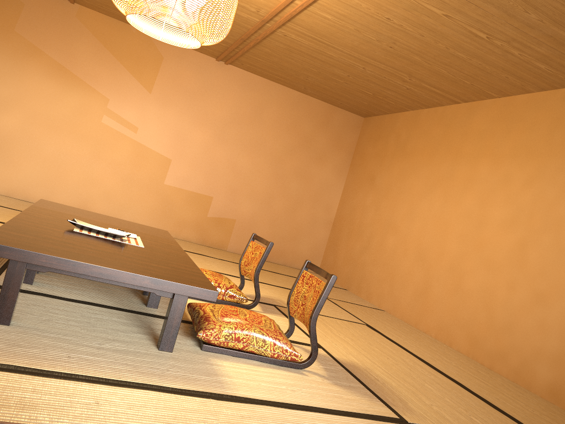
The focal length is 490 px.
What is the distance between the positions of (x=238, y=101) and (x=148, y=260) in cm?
466

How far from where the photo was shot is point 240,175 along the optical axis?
6948 millimetres

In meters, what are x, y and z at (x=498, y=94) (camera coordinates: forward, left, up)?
(4.83, -2.13, 1.26)

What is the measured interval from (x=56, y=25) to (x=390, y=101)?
166 inches

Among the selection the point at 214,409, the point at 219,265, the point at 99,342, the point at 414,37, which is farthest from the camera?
the point at 219,265

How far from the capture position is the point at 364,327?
4.37 metres

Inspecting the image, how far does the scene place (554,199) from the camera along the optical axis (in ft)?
13.2

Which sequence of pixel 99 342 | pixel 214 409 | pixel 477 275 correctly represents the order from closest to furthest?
pixel 214 409, pixel 99 342, pixel 477 275

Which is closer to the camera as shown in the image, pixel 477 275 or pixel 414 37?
pixel 414 37

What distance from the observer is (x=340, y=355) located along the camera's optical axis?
10.5 ft

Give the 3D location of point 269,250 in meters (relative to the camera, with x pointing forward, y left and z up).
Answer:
(3.70, 0.10, -0.22)

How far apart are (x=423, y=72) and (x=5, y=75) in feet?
15.8

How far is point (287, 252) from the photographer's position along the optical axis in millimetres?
7338

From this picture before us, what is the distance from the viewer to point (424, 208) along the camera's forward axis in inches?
220

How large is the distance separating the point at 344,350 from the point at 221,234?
3.89m

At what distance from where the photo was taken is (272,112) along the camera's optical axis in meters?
6.99

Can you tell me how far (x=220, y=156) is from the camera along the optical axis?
6816 mm

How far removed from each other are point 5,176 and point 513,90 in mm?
5752

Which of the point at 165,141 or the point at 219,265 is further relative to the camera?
the point at 165,141

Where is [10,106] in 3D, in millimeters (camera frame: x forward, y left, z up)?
(5877, 3271, 1387)

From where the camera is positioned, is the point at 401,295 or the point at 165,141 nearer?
the point at 401,295

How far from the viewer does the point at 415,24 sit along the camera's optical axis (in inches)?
152

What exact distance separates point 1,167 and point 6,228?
4265mm
